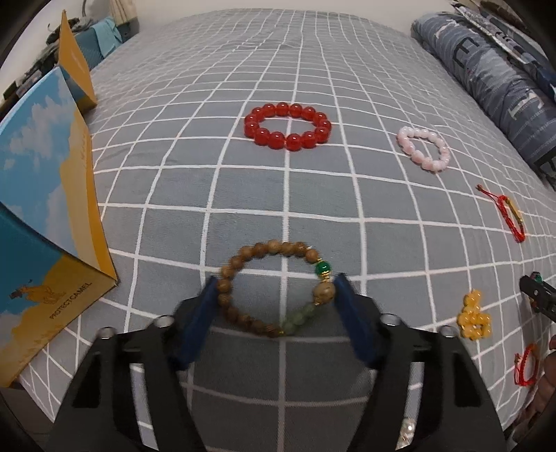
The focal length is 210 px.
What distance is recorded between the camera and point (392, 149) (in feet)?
0.560

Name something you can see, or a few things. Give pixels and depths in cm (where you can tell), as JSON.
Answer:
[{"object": "brown wooden bead bracelet", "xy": [244, 313]}, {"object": "pink bead bracelet", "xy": [424, 148]}, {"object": "grey checked bedspread", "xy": [288, 194], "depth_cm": 14.0}, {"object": "red bead bracelet", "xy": [287, 126]}]

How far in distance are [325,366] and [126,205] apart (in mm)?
174

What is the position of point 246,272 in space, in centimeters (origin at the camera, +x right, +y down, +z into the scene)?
(-1.7, 2.5, 11.7)

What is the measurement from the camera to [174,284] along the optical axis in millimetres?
113

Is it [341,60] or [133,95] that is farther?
[341,60]

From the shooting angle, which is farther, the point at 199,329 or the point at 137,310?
the point at 137,310

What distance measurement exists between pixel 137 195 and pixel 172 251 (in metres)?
0.062

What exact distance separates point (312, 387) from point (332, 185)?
5.03 inches

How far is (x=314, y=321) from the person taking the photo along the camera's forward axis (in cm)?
10.6

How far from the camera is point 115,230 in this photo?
128 mm

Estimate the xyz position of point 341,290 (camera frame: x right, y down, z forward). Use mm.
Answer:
(31, 30, 97)

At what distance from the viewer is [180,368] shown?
5.9 centimetres

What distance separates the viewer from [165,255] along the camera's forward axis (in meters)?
0.121

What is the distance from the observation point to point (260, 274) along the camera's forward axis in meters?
0.117

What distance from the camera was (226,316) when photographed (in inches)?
4.13

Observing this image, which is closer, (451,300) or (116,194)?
(451,300)

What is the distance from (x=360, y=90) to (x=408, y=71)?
1.140ft
